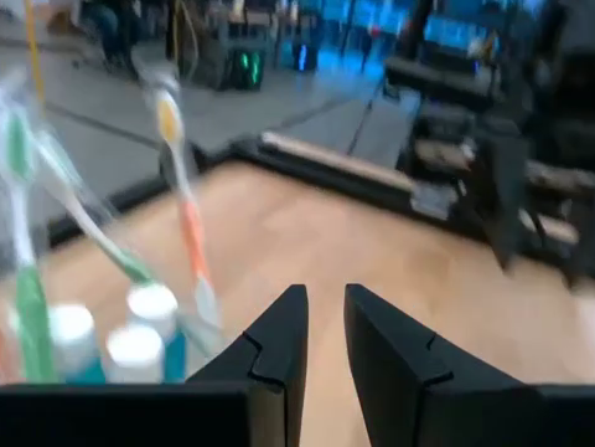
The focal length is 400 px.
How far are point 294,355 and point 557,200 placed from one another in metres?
0.25

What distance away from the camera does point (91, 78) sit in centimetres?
387.8

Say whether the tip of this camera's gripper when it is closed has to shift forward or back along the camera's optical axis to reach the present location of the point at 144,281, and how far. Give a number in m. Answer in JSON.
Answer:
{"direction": "forward", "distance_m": 0.108}

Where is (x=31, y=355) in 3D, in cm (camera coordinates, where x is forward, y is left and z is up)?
(15.3, 10.4, -5.2)

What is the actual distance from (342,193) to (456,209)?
0.16 m

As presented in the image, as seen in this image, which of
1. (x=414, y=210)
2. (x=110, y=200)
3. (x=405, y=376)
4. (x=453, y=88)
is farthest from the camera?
(x=453, y=88)

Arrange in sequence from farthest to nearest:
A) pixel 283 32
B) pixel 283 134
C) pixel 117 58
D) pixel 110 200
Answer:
pixel 283 32, pixel 117 58, pixel 283 134, pixel 110 200

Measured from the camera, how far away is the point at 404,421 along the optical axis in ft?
0.22

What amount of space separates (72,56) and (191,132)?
2.56m

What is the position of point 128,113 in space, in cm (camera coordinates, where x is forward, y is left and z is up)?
(323.6, 138.1, 89.4)

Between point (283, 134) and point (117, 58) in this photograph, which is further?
point (117, 58)

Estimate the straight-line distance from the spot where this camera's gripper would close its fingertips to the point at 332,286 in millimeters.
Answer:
288

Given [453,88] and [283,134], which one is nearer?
[453,88]

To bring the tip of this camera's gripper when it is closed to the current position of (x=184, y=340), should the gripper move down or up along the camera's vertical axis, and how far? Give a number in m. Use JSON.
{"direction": "down", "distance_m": 0.041}

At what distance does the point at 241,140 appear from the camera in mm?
651

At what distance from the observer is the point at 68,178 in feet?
0.62

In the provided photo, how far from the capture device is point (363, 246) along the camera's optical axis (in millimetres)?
472

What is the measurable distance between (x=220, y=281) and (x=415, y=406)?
31.8cm

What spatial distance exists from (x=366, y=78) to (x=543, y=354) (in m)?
5.27

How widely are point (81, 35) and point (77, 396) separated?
551.1 cm

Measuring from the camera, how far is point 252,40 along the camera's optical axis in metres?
4.56

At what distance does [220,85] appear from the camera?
4.39m

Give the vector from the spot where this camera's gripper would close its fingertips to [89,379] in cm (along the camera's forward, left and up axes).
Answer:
(6.0, 9.7, -4.7)

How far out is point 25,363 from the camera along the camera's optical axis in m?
0.15

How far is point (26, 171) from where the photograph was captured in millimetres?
159

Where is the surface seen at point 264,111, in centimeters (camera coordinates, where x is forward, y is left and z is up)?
(391.8, 32.3, 109.2)
